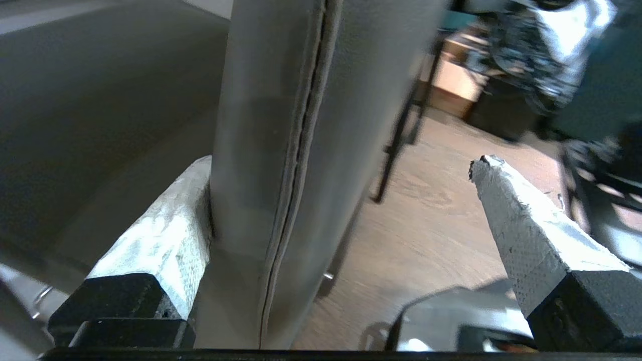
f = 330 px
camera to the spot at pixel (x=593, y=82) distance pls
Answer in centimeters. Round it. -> From the viewpoint of this photo, the spot at pixel (x=593, y=82) is 130 cm away.
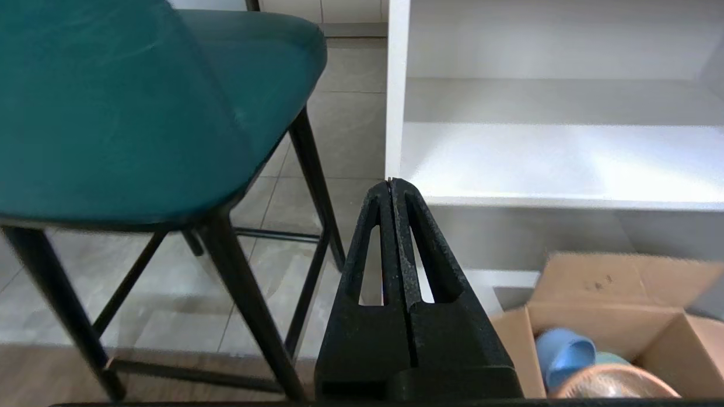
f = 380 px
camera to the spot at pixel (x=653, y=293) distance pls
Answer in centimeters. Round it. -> From the viewpoint of this photo, the spot at pixel (x=653, y=293) is 57 cm away.
